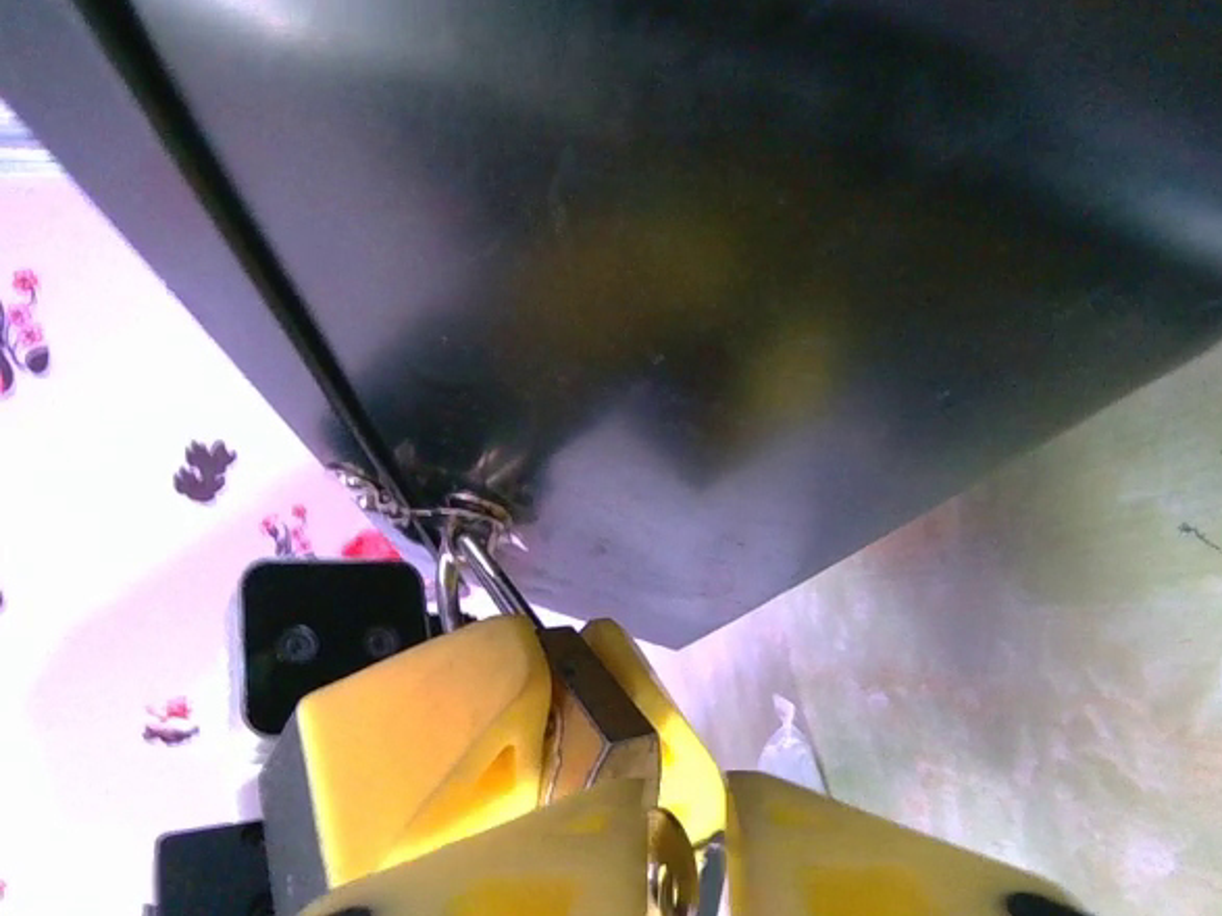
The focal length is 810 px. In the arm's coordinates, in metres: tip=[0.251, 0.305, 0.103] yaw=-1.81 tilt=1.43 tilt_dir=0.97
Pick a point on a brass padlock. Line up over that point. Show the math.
Brass padlock: at (604, 715)
Where the gripper would land: right of the picture
Error right in the picture ≈ -0.009 m
Error up in the picture ≈ 0.009 m
Picture right, in the arm's axes = (cos(yaw), sin(yaw)) = (cos(-1.81), sin(-1.81)) = (-0.237, -0.972)
Picture up, in the arm's axes = (-sin(yaw), cos(yaw)) = (0.972, -0.237)
Move = error right × picture right + error up × picture up = -0.009 × (-0.237, -0.972) + 0.009 × (0.972, -0.237) = (0.011, 0.007) m
Target = tip + move = (0.251, 0.305) + (0.011, 0.007) = (0.262, 0.312) m
Distance to move = √(0.011² + 0.007²) = 0.013 m
Already lined up (within 0.02 m)? 0.013 < 0.02, so yes
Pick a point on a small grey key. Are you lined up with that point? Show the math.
Small grey key: at (677, 883)
Where the gripper would land: right of the picture
Error right in the picture ≈ -0.025 m
Error up in the picture ≈ -0.021 m
Picture right, in the arm's axes = (cos(yaw), sin(yaw)) = (cos(-1.81), sin(-1.81)) = (-0.237, -0.972)
Picture up, in the arm's axes = (-sin(yaw), cos(yaw)) = (0.972, -0.237)
Move = error right × picture right + error up × picture up = -0.025 × (-0.237, -0.972) + (-0.021) × (0.972, -0.237) = (-0.014, 0.029) m
Target = tip + move = (0.251, 0.305) + (-0.014, 0.029) = (0.237, 0.334) m
Distance to move = √((-0.014)² + 0.029²) = 0.032 m
Lined up (within 0.02 m)? 0.032 ≥ 0.02, so no
